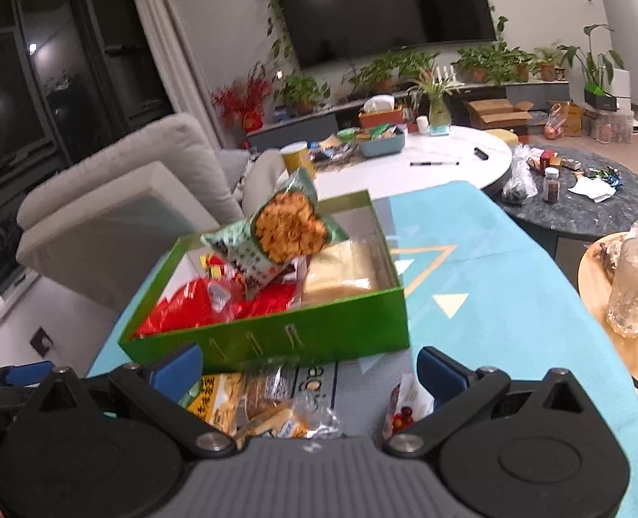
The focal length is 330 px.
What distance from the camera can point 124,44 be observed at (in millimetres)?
1551

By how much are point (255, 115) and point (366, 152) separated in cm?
162.8

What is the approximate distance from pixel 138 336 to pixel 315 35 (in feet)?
8.043

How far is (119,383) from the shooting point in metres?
0.069

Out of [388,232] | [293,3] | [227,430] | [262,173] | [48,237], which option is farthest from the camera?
[293,3]

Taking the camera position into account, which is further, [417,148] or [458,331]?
[417,148]

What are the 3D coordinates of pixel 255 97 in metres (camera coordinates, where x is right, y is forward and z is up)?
(-0.469, 2.240, 1.226)

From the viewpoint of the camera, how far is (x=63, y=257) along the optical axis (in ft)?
1.979

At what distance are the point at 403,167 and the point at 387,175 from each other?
0.068 m

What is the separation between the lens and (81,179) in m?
0.563

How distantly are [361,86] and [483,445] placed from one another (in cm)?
252.6

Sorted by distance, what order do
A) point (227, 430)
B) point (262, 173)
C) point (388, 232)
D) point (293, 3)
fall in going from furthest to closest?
point (293, 3) > point (262, 173) > point (388, 232) > point (227, 430)

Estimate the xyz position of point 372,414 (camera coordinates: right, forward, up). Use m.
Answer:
(0.042, 0.226, -0.117)

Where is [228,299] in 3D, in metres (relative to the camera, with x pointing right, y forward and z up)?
(-0.084, 0.295, -0.037)

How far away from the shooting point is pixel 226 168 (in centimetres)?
83.9

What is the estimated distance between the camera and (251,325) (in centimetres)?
25.4

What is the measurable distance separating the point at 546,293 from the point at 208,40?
270.9 centimetres

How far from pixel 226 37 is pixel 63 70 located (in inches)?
51.82

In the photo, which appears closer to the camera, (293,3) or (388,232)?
(388,232)

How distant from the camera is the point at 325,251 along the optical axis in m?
0.349

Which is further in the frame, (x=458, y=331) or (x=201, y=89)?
(x=201, y=89)

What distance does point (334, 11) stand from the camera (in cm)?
189.2

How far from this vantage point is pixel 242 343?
0.266 meters
